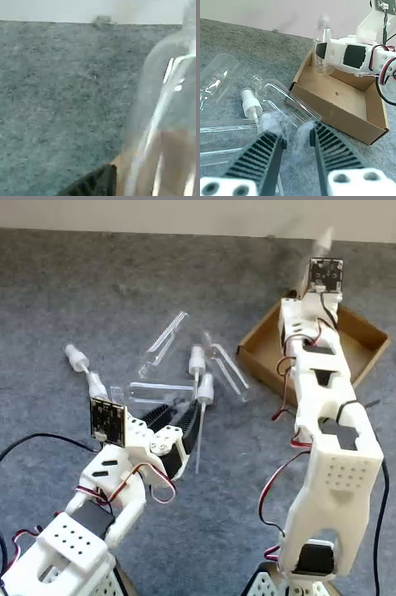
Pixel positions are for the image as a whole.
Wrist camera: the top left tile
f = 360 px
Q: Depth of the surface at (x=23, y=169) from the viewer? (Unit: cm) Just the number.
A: 19.6
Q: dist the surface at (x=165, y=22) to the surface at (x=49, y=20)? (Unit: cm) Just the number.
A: 8.6
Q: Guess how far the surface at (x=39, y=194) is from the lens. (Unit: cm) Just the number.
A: 18.6
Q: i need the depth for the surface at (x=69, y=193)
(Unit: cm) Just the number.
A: 10.8
